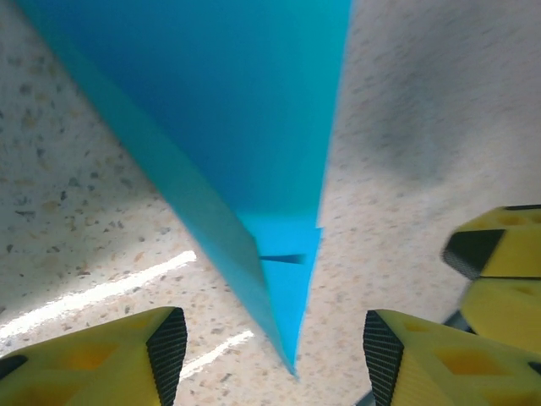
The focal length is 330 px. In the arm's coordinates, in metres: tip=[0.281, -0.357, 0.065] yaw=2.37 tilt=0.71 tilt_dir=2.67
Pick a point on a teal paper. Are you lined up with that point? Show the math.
Teal paper: pixel (215, 90)
Where the gripper would land if lowered straight down: (193, 260)
Error right in the picture: about 0.012 m
Error up in the picture: about 0.065 m
Picture right, in the arm's axes = (cos(yaw), sin(yaw)) = (cos(2.37), sin(2.37)) = (-0.717, 0.697)
Picture up, in the arm's axes = (-sin(yaw), cos(yaw)) = (-0.697, -0.717)
Move = error right * picture right + error up * picture up = 0.012 * (-0.717, 0.697) + 0.065 * (-0.697, -0.717) = (-0.054, -0.038) m
New position = tip + move = (0.281, -0.357) + (-0.054, -0.038) = (0.227, -0.395) m
Length of the move = sqrt((-0.054)^2 + (-0.038)^2) = 0.066 m
Lined up (within 0.02 m)? 0.066 >= 0.02, so no
